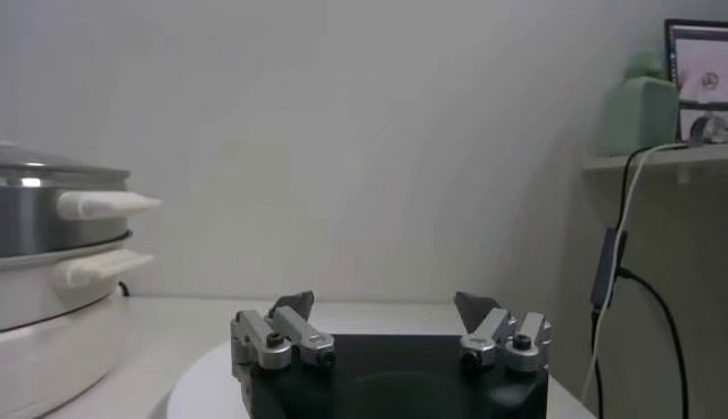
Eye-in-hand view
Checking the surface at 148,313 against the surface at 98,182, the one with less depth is the surface at 98,182.
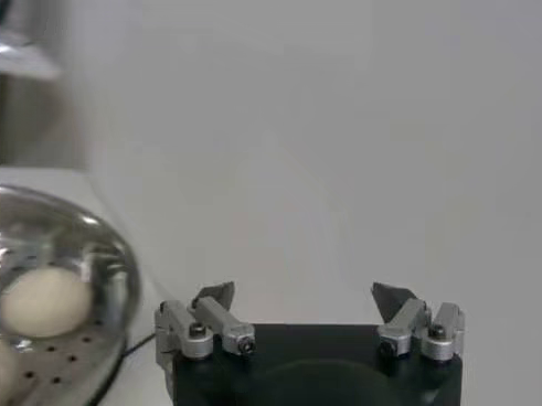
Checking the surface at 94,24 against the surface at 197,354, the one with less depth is the surface at 197,354.
